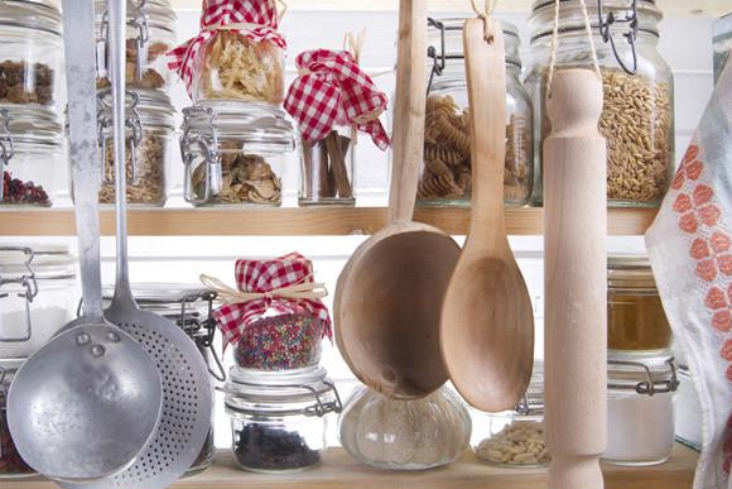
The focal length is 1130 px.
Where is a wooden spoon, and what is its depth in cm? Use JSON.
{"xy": [486, 250], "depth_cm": 90.4}
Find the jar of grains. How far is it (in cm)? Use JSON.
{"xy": [620, 85], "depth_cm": 95.0}
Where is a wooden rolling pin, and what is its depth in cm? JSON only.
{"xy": [573, 292], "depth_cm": 86.4}
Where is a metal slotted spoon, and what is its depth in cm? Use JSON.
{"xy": [124, 308], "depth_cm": 93.9}
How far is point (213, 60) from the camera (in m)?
0.981
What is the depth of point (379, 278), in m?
0.930
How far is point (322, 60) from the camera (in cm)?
99.0
